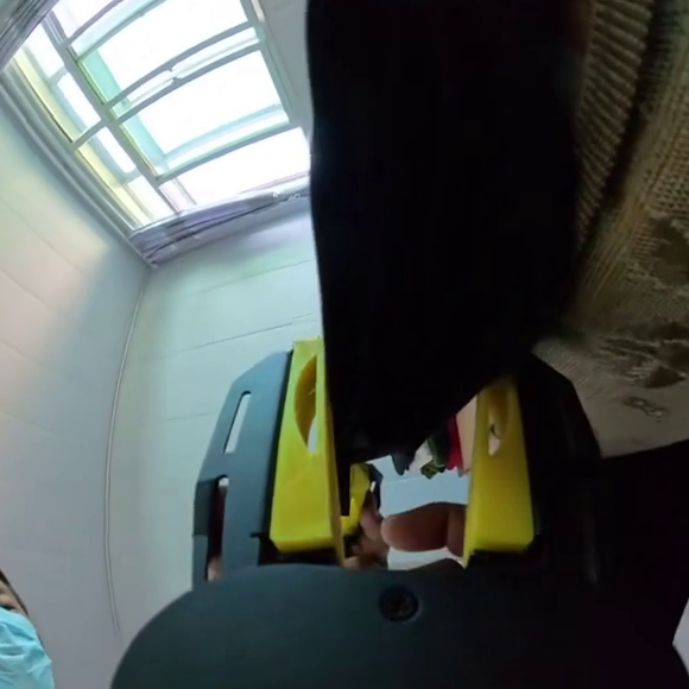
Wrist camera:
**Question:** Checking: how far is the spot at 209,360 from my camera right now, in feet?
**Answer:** 7.2 ft

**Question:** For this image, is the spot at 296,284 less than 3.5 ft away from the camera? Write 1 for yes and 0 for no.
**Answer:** 0

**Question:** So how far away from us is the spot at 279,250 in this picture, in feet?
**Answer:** 7.8 ft

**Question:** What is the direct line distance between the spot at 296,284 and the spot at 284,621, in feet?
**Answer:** 7.4 ft

